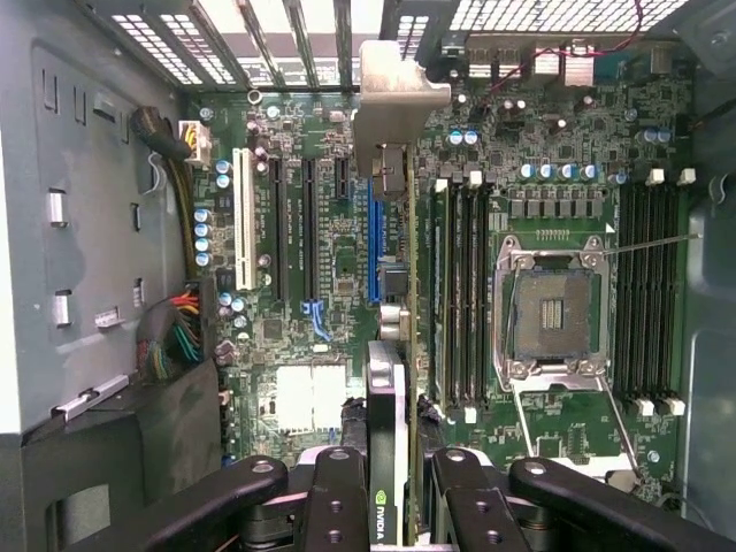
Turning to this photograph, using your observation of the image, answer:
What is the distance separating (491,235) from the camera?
29.2 centimetres

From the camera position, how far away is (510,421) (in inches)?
11.92

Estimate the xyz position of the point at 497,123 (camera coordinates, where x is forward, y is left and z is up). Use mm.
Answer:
(284, -82, 99)

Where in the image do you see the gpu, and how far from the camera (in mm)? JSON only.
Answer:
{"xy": [389, 437], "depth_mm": 134}

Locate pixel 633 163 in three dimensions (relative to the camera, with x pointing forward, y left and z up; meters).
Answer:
(0.291, -0.173, 0.076)

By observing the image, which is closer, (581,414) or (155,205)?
(155,205)

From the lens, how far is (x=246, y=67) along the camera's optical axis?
24.9cm

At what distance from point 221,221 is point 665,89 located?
0.976ft

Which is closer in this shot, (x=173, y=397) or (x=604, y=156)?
(x=173, y=397)

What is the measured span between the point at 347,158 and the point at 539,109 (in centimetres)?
12.7

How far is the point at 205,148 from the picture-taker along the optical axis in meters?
0.273

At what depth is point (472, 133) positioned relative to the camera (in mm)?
280

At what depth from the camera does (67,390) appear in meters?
0.172

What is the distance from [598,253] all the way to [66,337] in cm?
29.5

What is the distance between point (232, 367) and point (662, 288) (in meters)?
0.288

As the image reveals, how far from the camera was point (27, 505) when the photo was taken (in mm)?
149

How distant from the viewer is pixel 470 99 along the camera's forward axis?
284 mm

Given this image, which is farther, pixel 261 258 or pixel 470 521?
pixel 261 258
